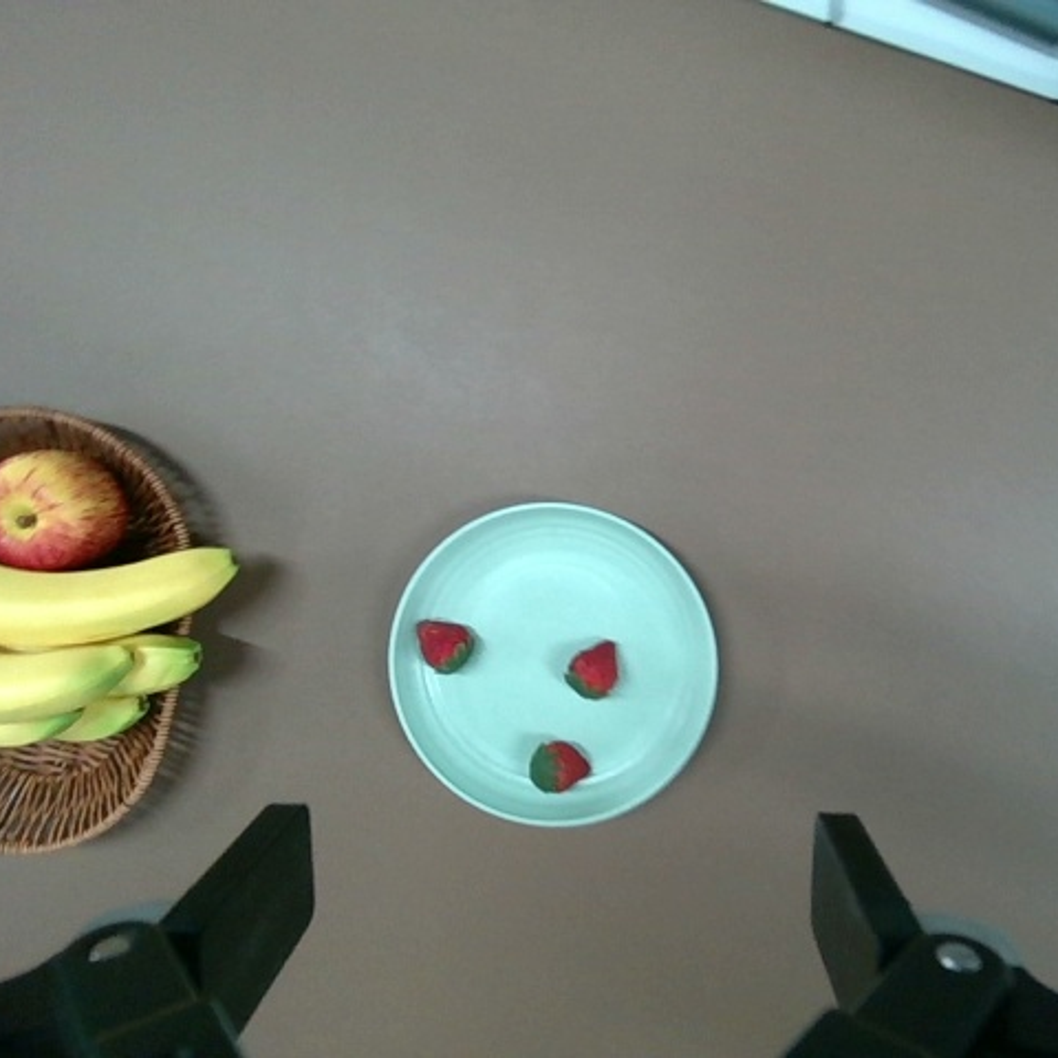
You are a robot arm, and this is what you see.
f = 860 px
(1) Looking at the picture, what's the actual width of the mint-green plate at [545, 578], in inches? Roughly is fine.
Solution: 8 in
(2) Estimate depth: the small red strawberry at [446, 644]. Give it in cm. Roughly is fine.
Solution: 52 cm
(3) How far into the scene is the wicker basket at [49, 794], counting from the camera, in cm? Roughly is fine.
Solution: 55 cm
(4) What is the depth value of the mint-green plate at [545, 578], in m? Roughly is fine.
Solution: 0.54 m
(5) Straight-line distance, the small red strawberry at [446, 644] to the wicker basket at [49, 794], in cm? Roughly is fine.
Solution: 29 cm
